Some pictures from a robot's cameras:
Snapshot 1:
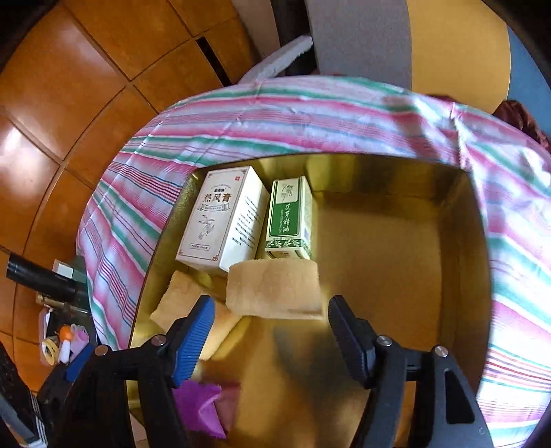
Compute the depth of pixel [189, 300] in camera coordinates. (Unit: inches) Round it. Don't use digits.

seven inches

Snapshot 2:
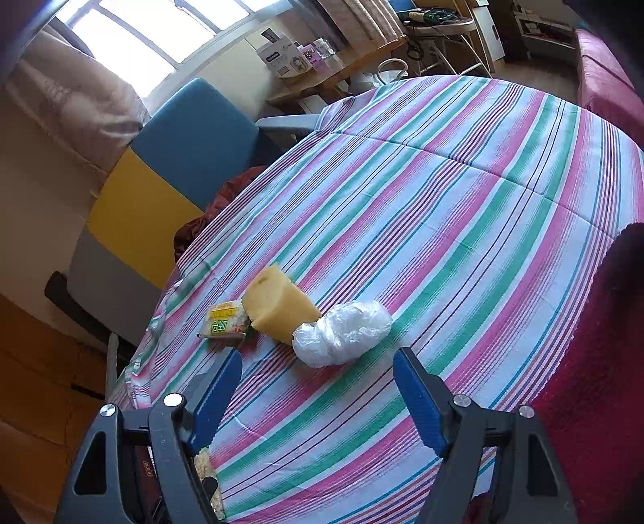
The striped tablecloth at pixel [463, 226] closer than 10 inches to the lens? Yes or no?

yes

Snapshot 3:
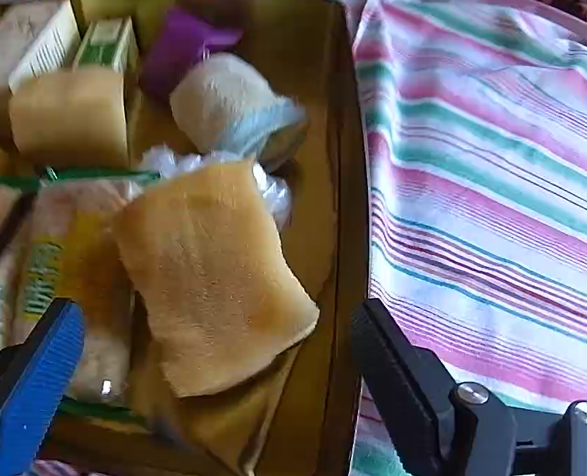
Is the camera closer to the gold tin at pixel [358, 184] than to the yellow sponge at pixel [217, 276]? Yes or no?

no

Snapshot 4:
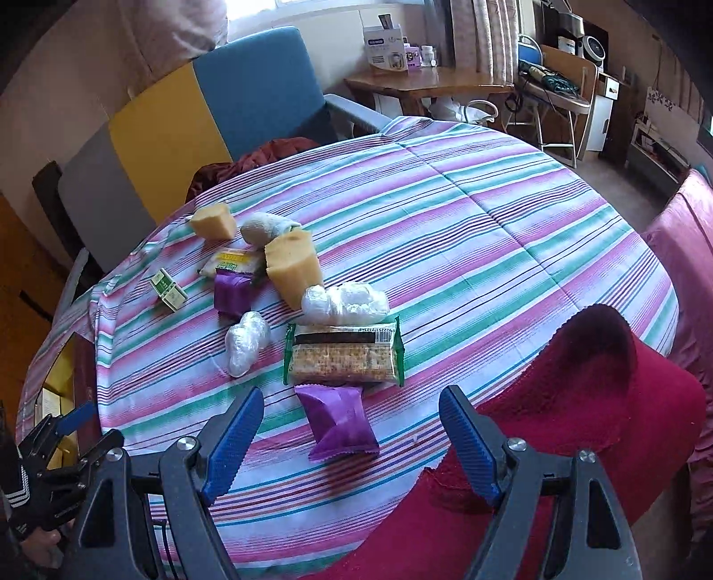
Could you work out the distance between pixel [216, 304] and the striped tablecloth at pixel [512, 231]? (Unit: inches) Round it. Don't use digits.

fourteen inches

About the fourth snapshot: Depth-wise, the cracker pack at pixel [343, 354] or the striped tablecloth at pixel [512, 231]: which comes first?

the cracker pack

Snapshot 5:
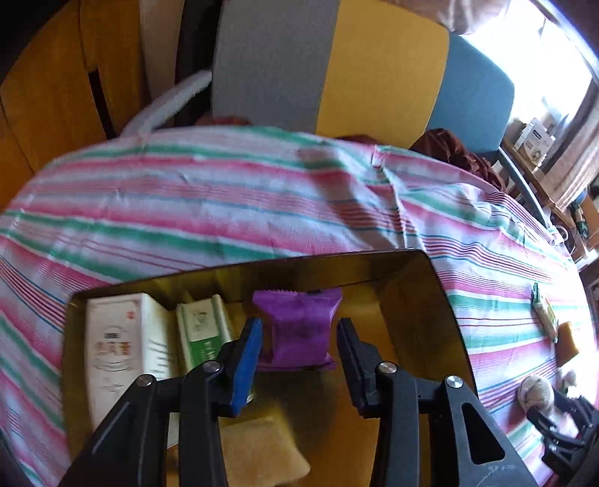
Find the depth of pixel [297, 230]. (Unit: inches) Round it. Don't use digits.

eight inches

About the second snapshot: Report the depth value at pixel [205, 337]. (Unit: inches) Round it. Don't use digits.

twelve inches

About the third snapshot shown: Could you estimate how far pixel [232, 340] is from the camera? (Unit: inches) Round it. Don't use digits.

five inches

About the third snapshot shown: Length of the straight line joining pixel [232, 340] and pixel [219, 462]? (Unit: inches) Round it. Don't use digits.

three inches

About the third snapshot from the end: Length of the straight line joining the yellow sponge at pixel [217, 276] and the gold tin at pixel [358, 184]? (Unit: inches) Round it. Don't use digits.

three inches

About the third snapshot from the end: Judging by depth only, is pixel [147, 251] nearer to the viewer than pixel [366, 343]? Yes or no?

no

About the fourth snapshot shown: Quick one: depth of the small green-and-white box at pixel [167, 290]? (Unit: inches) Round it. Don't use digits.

twelve inches

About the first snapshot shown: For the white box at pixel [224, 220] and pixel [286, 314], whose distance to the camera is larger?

the white box at pixel [224, 220]

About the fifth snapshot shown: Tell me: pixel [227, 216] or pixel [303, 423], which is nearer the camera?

pixel [303, 423]

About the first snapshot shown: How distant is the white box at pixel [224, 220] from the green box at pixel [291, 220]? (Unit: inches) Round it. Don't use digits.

two inches

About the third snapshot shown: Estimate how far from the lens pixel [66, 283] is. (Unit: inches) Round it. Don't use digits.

six inches

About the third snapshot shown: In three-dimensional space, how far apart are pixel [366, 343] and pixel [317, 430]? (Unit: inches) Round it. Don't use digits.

four inches

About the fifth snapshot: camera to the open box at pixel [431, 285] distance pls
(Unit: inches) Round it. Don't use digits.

six inches

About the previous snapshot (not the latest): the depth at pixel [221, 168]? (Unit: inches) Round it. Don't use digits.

twenty-three inches

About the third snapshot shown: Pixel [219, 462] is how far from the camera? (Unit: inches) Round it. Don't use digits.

six inches

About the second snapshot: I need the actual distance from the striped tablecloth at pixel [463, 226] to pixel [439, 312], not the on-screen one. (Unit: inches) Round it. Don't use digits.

three inches

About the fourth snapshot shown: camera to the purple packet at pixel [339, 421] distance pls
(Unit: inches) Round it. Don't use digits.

seven inches

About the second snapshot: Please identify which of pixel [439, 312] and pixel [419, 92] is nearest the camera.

pixel [439, 312]

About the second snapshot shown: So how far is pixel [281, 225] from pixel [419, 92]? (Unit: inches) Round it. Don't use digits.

fourteen inches

